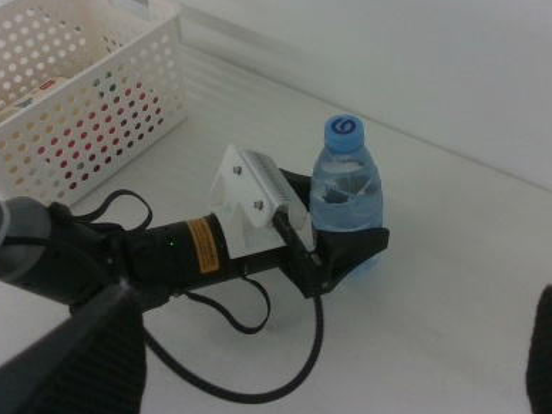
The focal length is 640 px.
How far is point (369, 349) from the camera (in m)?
0.54
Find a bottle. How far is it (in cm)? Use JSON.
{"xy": [347, 197], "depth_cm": 51.6}
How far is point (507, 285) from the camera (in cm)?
58.4
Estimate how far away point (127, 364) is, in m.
0.11
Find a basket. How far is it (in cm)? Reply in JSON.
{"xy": [60, 33], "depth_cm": 77.6}
